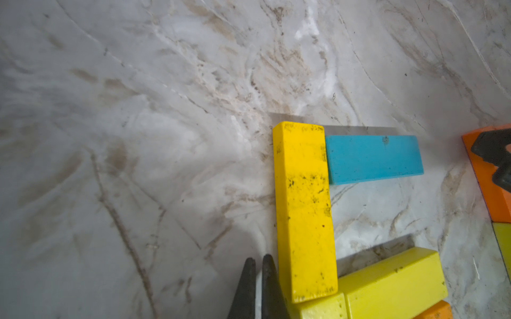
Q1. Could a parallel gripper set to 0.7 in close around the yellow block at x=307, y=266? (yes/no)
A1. no

